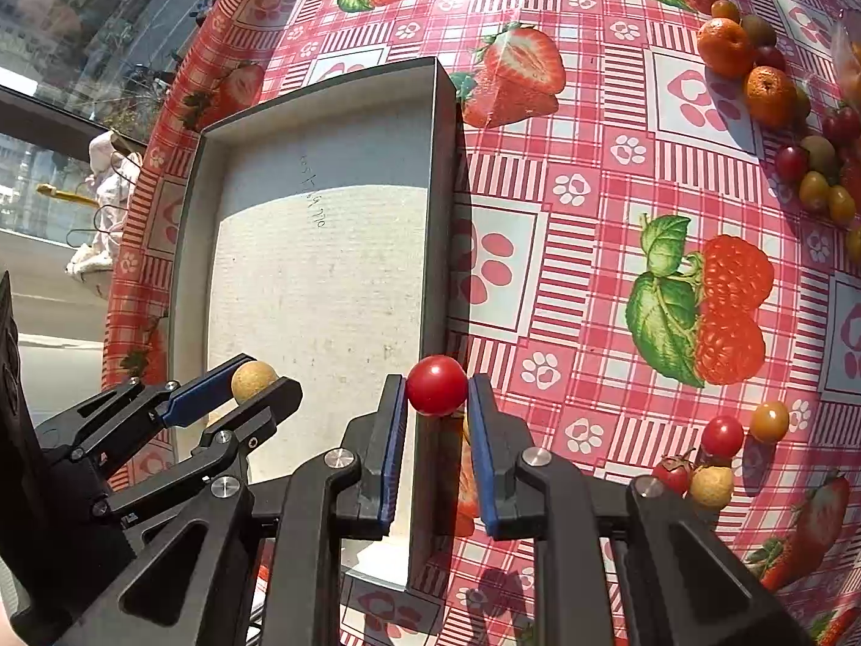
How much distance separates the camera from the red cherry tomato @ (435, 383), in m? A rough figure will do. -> 0.11 m.
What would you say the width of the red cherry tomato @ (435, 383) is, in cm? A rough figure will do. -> About 2 cm.
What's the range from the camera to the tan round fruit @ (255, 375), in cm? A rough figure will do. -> Depth: 17 cm.
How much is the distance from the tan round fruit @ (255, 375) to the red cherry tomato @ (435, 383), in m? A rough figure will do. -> About 0.10 m apart.
